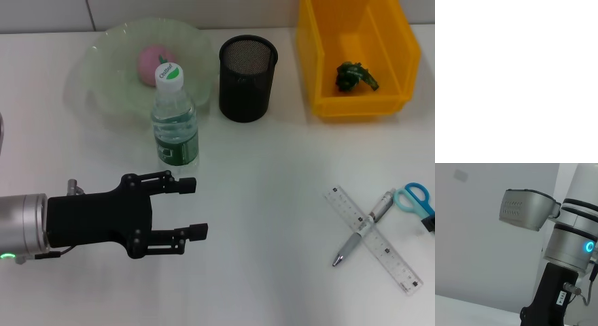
[request] camera to the spot at (532, 262) distance pls
(Unit: mm) Roughly is fine.
[reply] 835 mm
[request] Which is the far one, the spot at (597, 299) or the spot at (481, 284)?
[reply] the spot at (597, 299)
[request] Quick one: how much further out is the spot at (566, 165) than the spot at (496, 171) in mm? Roughly is fine.
[reply] 1653 mm
